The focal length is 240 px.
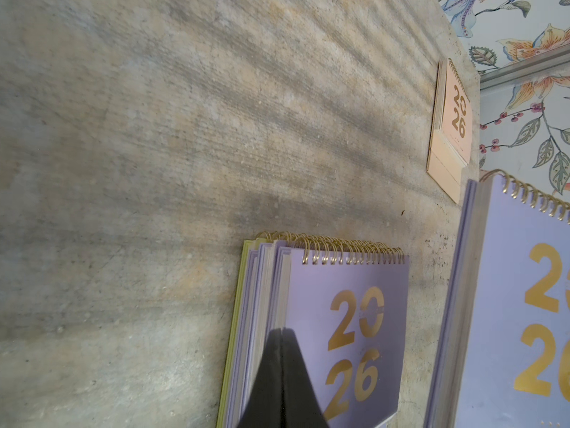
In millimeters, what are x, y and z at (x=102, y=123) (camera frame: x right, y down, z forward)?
(-98, -45, 127)

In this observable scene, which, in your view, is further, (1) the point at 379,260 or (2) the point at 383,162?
(2) the point at 383,162

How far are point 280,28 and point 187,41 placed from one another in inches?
3.47

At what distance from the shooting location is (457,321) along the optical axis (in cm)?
13.3

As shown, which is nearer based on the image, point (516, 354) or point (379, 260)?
point (516, 354)

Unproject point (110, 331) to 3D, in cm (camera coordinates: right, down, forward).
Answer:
(-9.3, 5.8, 12.8)

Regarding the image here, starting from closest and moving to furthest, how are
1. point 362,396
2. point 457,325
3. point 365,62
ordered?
point 457,325 < point 362,396 < point 365,62

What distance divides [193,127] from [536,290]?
0.226 m

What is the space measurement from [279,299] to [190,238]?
2.66 inches

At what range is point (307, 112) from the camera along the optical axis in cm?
22.2

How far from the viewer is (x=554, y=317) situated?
142 mm

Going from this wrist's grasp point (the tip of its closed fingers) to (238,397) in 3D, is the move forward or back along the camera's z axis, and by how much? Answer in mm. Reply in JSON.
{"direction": "forward", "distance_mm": 55}

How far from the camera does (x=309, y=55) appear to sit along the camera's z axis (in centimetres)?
22.4

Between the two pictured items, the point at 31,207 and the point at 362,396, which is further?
the point at 362,396

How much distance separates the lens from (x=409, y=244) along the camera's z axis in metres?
0.350

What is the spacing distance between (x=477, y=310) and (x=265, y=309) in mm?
115

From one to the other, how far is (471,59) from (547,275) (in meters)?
0.703

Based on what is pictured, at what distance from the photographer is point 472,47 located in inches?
22.57

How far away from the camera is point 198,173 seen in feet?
0.520

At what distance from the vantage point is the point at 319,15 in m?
0.233

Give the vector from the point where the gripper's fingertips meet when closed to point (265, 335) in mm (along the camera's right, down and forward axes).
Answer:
(-11, 18, 47)

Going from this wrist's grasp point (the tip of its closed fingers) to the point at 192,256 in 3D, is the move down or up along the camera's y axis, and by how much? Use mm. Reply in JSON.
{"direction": "up", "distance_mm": 23}

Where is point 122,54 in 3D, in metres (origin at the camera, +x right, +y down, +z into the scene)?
(-0.091, -0.084, 0.132)

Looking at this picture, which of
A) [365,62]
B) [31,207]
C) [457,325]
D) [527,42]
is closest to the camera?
[31,207]

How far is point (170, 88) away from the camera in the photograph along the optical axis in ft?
0.486

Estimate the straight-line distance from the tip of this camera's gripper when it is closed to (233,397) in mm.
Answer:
91
